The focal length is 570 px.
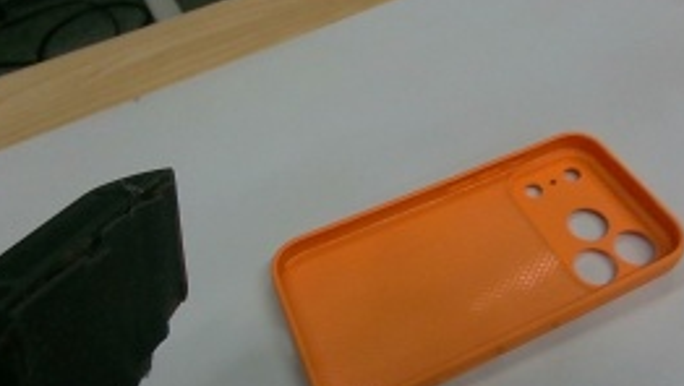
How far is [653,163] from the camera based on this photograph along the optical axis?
247mm

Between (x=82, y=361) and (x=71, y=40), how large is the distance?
1.586 meters

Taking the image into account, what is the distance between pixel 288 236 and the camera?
24.2 cm

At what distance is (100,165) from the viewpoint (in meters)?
0.277

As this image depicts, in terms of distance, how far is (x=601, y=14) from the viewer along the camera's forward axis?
1.054 ft

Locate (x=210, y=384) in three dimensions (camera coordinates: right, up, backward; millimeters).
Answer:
(-45, -67, -204)

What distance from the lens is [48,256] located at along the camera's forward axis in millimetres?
69

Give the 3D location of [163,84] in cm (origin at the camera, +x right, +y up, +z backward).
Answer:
(-10.5, 6.4, -34.2)

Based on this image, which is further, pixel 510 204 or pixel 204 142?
pixel 204 142

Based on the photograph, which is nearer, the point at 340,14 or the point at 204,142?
the point at 204,142

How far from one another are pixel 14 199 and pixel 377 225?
0.166 m

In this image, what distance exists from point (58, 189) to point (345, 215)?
0.438 ft

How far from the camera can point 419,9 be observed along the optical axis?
1.113ft

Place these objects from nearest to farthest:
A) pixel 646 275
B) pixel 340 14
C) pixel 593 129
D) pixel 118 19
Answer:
pixel 646 275 < pixel 593 129 < pixel 340 14 < pixel 118 19

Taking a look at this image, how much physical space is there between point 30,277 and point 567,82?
0.910 ft

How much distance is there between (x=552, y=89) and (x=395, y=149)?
91mm

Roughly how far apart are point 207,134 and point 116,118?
5.2 centimetres

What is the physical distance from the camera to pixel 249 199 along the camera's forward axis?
0.840ft

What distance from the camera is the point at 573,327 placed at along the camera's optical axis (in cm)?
20.3

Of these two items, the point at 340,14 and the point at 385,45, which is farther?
the point at 340,14

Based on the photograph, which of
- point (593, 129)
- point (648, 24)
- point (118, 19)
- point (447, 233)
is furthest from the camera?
point (118, 19)

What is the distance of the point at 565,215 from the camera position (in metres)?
0.232

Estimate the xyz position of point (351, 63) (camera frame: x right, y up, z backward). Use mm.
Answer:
(6, 71, -311)
